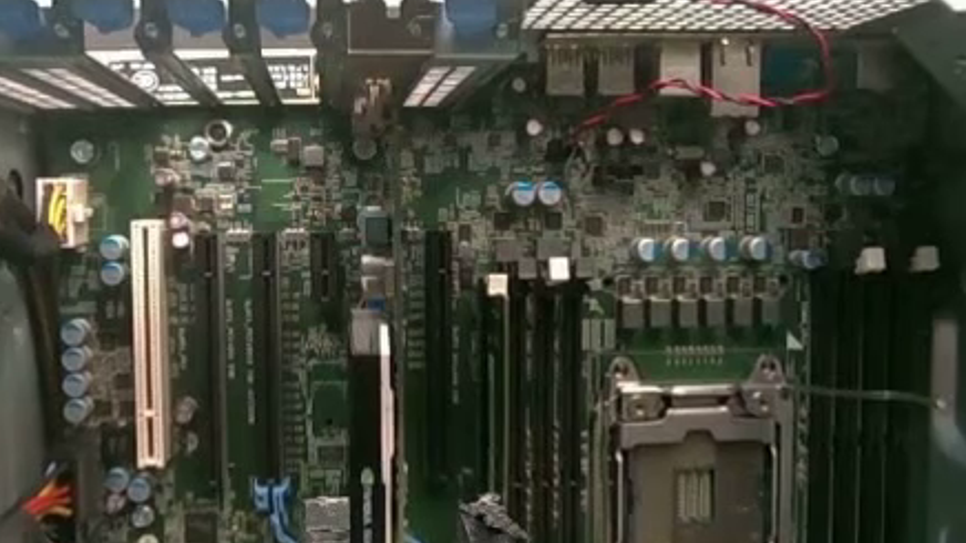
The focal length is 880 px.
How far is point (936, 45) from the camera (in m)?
0.257
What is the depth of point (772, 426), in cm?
32.0
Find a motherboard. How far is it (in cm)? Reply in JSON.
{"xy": [612, 349], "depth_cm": 32.1}
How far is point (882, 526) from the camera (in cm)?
32.6
